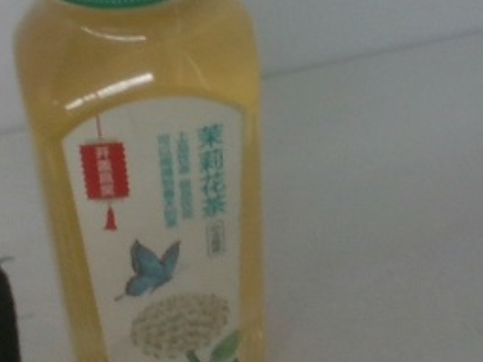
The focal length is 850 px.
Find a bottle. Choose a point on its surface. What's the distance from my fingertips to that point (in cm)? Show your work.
Where the fingertips would meet: at (281, 313), depth: about 11.9 cm
Bottle: at (134, 38), depth: about 20.0 cm
Ahead = object depth - fingertip depth = 20.0 - 11.9 = 8.1 cm
Right of the fingertips: about -3.2 cm
Down from the fingertips: about -4.5 cm
Total distance = sqrt(ahead^2 + right^2 + down^2) = sqrt(8.1^2 + (-3.2)^2 + (-4.5)^2) = 9.8 cm
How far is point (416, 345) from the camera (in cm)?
30.3
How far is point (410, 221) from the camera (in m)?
0.356
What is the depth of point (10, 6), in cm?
38.5
